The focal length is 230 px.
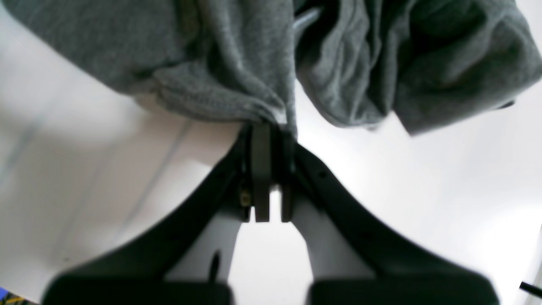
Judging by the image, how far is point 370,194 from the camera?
195 millimetres

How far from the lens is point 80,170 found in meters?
0.128

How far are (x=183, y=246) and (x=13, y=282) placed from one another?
14.7cm

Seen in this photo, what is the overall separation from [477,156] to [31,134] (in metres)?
0.355

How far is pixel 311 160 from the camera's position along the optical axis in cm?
9.1

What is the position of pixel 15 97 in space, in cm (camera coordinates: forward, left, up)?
(11.5, 12.9, 2.8)

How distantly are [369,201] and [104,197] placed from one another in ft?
0.622

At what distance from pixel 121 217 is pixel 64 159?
0.143 ft

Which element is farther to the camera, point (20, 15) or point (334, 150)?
point (334, 150)

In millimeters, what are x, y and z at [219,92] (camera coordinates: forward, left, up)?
(112, 25, 29)

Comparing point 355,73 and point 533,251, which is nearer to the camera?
point 355,73

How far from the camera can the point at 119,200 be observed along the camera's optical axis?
0.135 meters

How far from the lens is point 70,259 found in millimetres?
131

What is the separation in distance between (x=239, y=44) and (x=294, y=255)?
15.0 centimetres

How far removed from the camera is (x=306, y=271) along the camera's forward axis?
0.183m

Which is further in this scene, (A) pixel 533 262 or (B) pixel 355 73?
(A) pixel 533 262

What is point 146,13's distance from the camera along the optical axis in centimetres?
11.5

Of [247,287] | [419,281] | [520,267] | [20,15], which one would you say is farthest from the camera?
[520,267]

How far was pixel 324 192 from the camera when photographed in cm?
7.3

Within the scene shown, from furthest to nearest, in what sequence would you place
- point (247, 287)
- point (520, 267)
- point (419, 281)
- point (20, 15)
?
point (520, 267) → point (247, 287) → point (20, 15) → point (419, 281)

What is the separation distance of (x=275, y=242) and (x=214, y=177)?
108mm

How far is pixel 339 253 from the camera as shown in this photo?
0.202 ft

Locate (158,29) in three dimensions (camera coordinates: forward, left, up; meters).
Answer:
(0.116, 0.056, 0.062)
